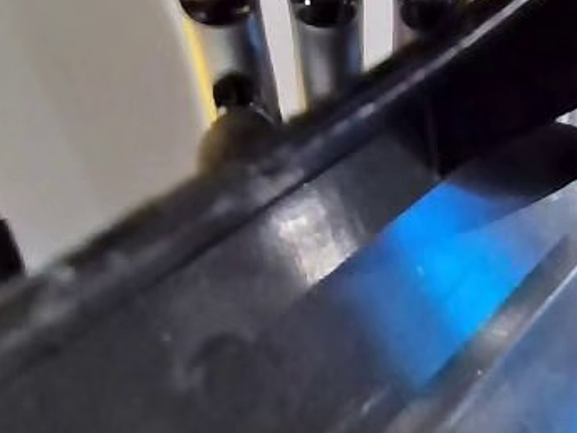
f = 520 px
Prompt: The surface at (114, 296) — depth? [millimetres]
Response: 71

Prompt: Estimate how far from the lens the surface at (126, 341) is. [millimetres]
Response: 72

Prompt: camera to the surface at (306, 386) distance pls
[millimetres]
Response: 82

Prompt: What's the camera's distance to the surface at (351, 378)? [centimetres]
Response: 8.6

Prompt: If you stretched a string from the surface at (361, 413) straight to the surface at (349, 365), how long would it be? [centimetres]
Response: 0.9

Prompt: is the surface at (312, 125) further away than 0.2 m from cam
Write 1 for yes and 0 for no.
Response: 0

